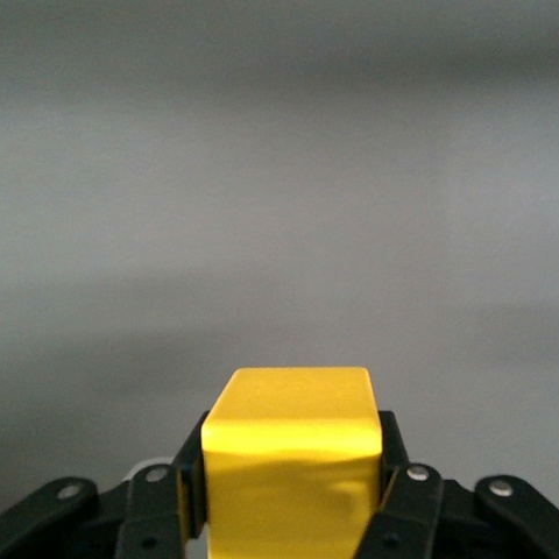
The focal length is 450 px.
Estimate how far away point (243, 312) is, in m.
0.430
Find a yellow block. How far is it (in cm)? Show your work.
Location: (290, 436)
Opposite edges: (204, 463), (379, 463)
Size in pixels = 379 - 204 = 175 px
Real size: about 4.6 cm
Depth = focal length * real size / size in pixels = 450 * 4.6 / 175 = 11.8 cm
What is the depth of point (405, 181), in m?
0.401
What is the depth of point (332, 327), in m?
0.433
